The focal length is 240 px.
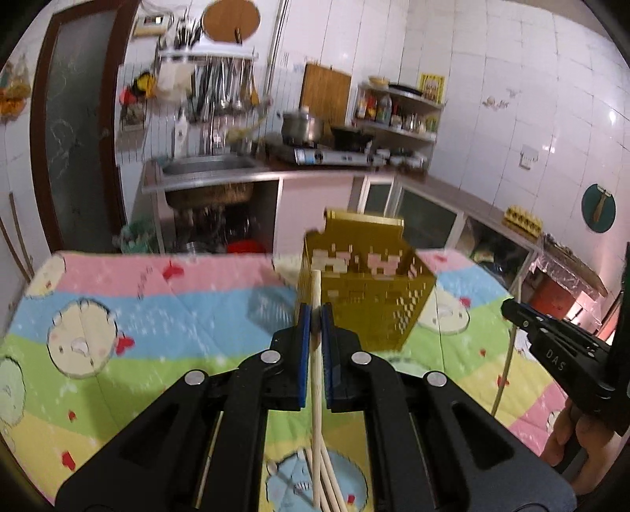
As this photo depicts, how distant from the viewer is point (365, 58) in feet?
5.051

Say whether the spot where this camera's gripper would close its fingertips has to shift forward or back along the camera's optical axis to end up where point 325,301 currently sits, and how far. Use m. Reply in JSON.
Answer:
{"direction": "forward", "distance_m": 0.117}

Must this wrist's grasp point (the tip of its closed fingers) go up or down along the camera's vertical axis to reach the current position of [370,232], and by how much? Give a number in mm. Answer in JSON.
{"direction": "up", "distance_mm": 58}

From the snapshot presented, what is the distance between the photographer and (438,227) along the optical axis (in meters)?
1.414

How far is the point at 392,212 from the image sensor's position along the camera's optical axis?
5.480ft

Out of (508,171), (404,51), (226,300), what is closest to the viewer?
(226,300)

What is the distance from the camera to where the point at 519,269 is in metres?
1.132

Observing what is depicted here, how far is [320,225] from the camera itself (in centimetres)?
146.4

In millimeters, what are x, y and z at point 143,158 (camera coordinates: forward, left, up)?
(1067, 981, 526)

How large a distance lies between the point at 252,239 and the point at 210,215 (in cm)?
29.3

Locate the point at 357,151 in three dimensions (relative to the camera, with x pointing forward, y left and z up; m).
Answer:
(1.471, -0.274, 0.646)

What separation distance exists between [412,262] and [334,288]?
129 mm

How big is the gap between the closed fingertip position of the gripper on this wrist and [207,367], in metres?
0.196

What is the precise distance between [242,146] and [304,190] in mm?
503

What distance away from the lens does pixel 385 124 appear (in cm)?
173.7

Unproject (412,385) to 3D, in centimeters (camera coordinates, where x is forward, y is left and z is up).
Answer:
(6.8, -3.2, -4.5)

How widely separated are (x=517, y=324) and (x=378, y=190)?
1489 millimetres

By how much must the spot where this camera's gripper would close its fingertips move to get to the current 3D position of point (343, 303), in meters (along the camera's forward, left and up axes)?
(0.123, -0.031, -0.021)

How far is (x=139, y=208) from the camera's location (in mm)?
1191

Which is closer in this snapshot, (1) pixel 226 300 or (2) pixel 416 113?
(1) pixel 226 300

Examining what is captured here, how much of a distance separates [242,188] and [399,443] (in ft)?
3.705

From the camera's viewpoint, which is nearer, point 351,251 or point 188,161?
point 351,251

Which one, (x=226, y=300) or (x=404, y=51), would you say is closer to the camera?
(x=226, y=300)

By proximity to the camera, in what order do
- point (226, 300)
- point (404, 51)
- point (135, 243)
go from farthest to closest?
1. point (404, 51)
2. point (135, 243)
3. point (226, 300)

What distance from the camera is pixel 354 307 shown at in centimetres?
25.7

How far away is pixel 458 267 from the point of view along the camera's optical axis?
51.6cm

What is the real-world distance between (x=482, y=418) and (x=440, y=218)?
5.106ft
